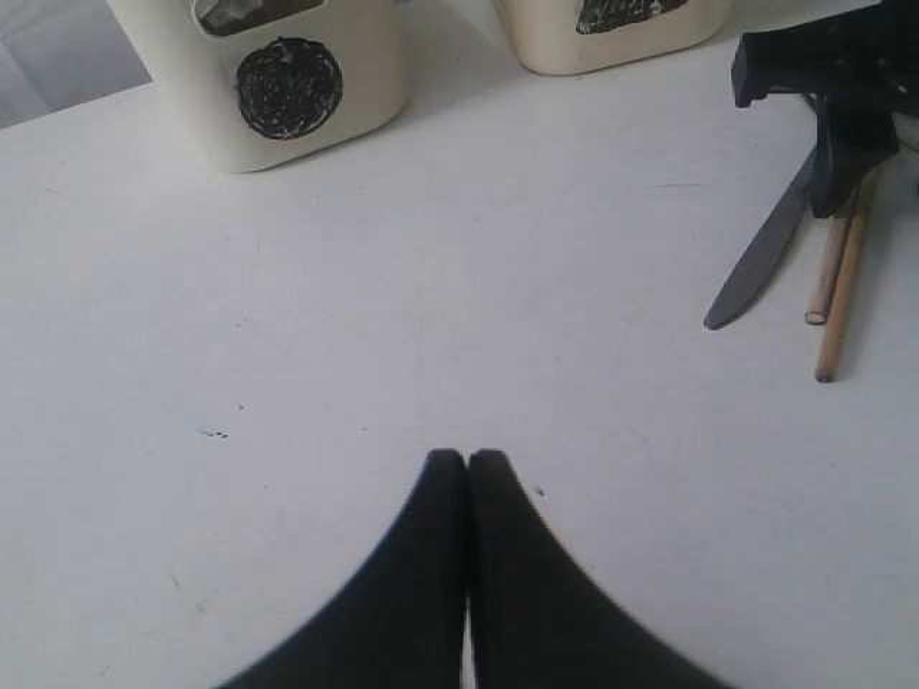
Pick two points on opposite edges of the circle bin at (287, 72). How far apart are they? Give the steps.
Physical size ≈ 15.8 cm
Edges: (160, 86), (407, 86)
Apparent size = 407 - 160 = 247 px
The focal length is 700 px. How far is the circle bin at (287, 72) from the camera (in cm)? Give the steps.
Depth = focal length * physical size / apparent size = 700 * 15.8 / 247 = 44.8 cm
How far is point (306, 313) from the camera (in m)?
0.37
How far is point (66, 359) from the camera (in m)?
0.38
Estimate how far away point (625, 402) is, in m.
0.29
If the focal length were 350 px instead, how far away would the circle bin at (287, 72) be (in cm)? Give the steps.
Depth = focal length * physical size / apparent size = 350 * 15.8 / 247 = 22.4 cm
